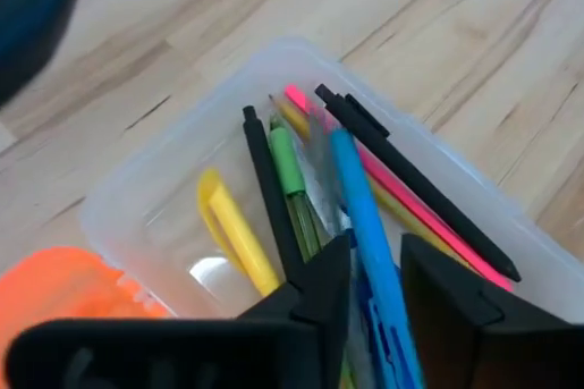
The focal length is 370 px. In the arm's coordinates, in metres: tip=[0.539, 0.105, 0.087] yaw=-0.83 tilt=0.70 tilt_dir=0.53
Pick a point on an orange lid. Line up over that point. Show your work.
Orange lid: at (62, 285)
Spot straight below the gripper: (336, 279)
Gap right in the picture ≈ -0.115 m
Gap up in the picture ≈ -0.006 m
Picture right, in the arm's axes = (cos(yaw), sin(yaw)) = (cos(-0.83), sin(-0.83)) = (0.675, -0.738)
Picture up, in the arm's axes = (-sin(yaw), cos(yaw)) = (0.738, 0.675)
Move = gap right × picture right + gap up × picture up = -0.115 × (0.675, -0.738) + (-0.006) × (0.738, 0.675) = (-0.082, 0.081) m
Target = tip + move = (0.539, 0.105) + (-0.082, 0.081) = (0.457, 0.186) m
Length of the move = √((-0.082)² + 0.081²) = 0.115 m
Lined up before the move (within 0.02 m)? 0.115 ≥ 0.02, so no
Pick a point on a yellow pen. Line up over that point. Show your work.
Yellow pen: at (219, 209)
Spot straight below the gripper: (336, 279)
Gap right in the picture ≈ -0.057 m
Gap up in the picture ≈ 0.029 m
Picture right, in the arm's axes = (cos(yaw), sin(yaw)) = (cos(-0.83), sin(-0.83)) = (0.675, -0.738)
Picture up, in the arm's axes = (-sin(yaw), cos(yaw)) = (0.738, 0.675)
Move = gap right × picture right + gap up × picture up = -0.057 × (0.675, -0.738) + 0.029 × (0.738, 0.675) = (-0.017, 0.062) m
Target = tip + move = (0.539, 0.105) + (-0.017, 0.062) = (0.522, 0.167) m
Length of the move = √((-0.017)² + 0.062²) = 0.064 m
Lined up before the move (within 0.02 m)? 0.064 ≥ 0.02, so no
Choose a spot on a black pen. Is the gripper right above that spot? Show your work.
Black pen: at (355, 123)
Spot straight below the gripper: (336, 279)
Gap right in the picture ≈ 0.005 m
Gap up in the picture ≈ 0.072 m
Picture right, in the arm's axes = (cos(yaw), sin(yaw)) = (cos(-0.83), sin(-0.83)) = (0.675, -0.738)
Picture up, in the arm's axes = (-sin(yaw), cos(yaw)) = (0.738, 0.675)
Move = gap right × picture right + gap up × picture up = 0.005 × (0.675, -0.738) + 0.072 × (0.738, 0.675) = (0.057, 0.045) m
Target = tip + move = (0.539, 0.105) + (0.057, 0.045) = (0.596, 0.150) m
Length of the move = √(0.057² + 0.045²) = 0.073 m
Lined up (within 0.02 m)? 0.073 ≥ 0.02, so no
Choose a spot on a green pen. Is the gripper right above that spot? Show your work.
Green pen: at (279, 138)
Spot straight below the gripper: (336, 279)
Gap right in the picture ≈ -0.032 m
Gap up in the picture ≈ 0.067 m
Picture right, in the arm's axes = (cos(yaw), sin(yaw)) = (cos(-0.83), sin(-0.83)) = (0.675, -0.738)
Picture up, in the arm's axes = (-sin(yaw), cos(yaw)) = (0.738, 0.675)
Move = gap right × picture right + gap up × picture up = -0.032 × (0.675, -0.738) + 0.067 × (0.738, 0.675) = (0.028, 0.069) m
Target = tip + move = (0.539, 0.105) + (0.028, 0.069) = (0.567, 0.174) m
Length of the move = √(0.028² + 0.069²) = 0.074 m
Lined up (within 0.02 m)? 0.074 ≥ 0.02, so no
